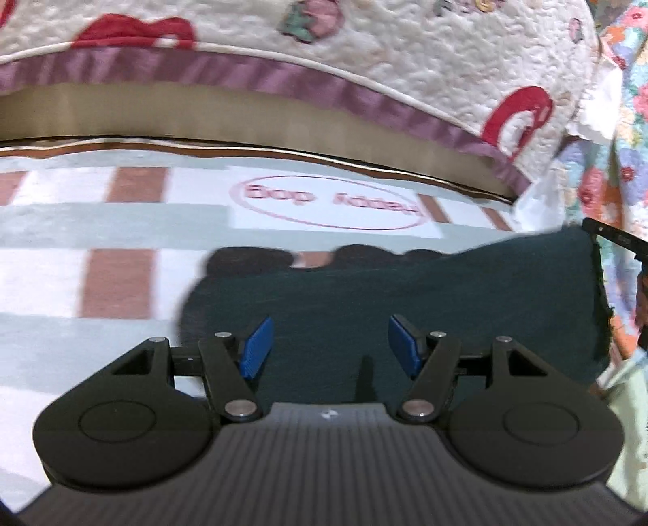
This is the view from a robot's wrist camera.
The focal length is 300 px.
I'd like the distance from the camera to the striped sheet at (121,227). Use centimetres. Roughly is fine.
24 cm

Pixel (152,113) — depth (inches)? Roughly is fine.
12 in

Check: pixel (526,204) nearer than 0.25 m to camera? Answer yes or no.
no

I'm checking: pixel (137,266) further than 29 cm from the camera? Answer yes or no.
no

